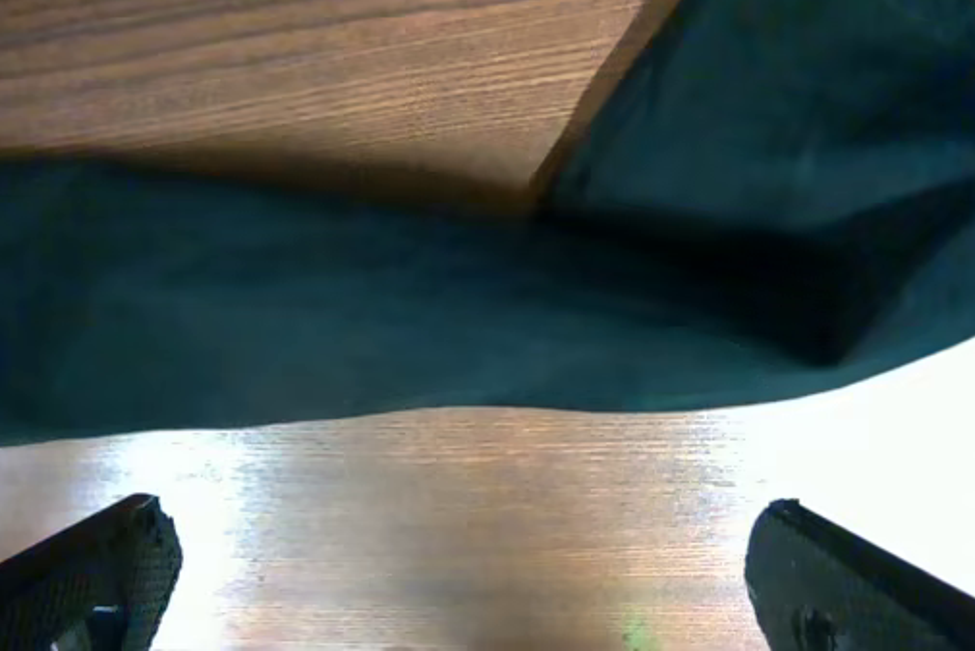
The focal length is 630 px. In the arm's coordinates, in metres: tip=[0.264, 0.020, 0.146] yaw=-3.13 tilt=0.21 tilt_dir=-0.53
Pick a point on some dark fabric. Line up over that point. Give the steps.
Dark fabric: at (811, 213)
Spot straight below the gripper: (530, 290)
Offset right in the image ≈ 0.084 m
Offset up in the image ≈ 0.029 m
Image right, in the arm's axes = (cos(yaw), sin(yaw)) = (cos(-3.13), sin(-3.13)) = (-1.000, -0.012)
Image up, in the arm's axes = (-sin(yaw), cos(yaw)) = (0.012, -1.000)
Move = offset right × image right + offset up × image up = 0.084 × (-1.000, -0.012) + 0.029 × (0.012, -1.000) = (-0.084, -0.030) m
Goal = tip + move = (0.264, 0.020) + (-0.084, -0.030) = (0.180, -0.010) m
Distance to move = √((-0.084)² + (-0.030)²) = 0.089 m
Lined up before moving (within 0.02 m)? 0.089 ≥ 0.02, so no
